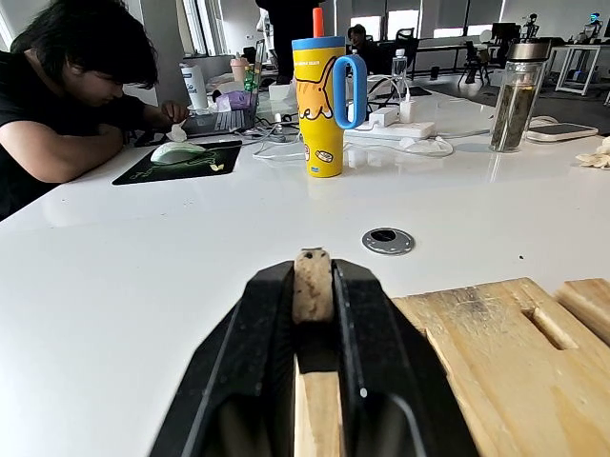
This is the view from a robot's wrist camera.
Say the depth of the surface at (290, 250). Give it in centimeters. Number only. 34.1
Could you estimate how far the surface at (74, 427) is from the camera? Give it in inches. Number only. 7.4
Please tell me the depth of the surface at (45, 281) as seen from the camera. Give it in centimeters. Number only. 32.8
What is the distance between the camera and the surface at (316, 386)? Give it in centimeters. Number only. 9.2
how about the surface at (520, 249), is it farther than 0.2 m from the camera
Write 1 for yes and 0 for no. 1
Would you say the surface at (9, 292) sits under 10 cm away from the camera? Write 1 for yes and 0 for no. 0
